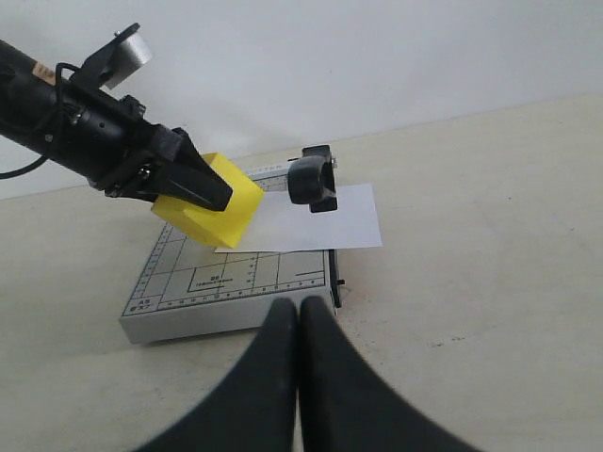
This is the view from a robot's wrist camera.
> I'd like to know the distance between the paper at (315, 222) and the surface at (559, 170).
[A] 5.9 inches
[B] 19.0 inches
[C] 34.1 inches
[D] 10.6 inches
[D] 10.6 inches
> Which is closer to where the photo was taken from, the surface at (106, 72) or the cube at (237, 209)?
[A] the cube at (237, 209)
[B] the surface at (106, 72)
[B] the surface at (106, 72)
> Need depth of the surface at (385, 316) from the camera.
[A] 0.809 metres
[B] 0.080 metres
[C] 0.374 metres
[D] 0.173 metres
[C] 0.374 metres
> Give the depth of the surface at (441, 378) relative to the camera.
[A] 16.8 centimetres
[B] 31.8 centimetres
[B] 31.8 centimetres
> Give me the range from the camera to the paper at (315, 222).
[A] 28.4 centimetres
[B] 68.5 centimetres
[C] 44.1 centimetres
[C] 44.1 centimetres
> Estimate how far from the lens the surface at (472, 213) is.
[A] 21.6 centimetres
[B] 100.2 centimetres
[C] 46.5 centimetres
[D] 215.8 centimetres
[C] 46.5 centimetres
